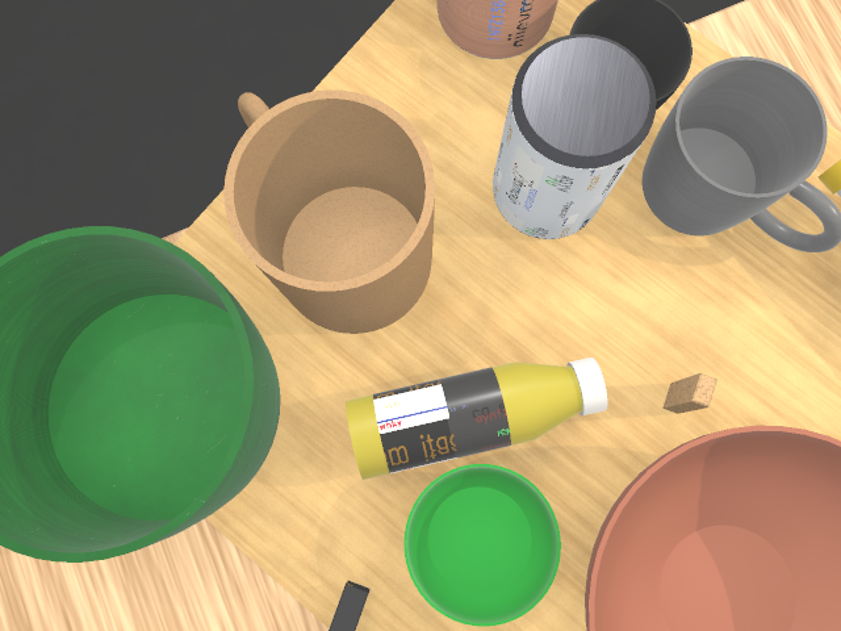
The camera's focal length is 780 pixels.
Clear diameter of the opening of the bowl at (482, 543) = 0.08 m
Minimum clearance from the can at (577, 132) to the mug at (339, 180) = 0.04 m
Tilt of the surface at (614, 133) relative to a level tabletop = 0°
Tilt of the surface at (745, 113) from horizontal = 86°
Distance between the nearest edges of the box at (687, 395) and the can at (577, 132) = 0.10 m
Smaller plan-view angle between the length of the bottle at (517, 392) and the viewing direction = 81°
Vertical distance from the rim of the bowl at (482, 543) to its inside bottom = 0.02 m
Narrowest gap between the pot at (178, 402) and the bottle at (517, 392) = 0.04 m
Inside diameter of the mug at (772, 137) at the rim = 0.07 m
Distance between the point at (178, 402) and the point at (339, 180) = 0.16 m
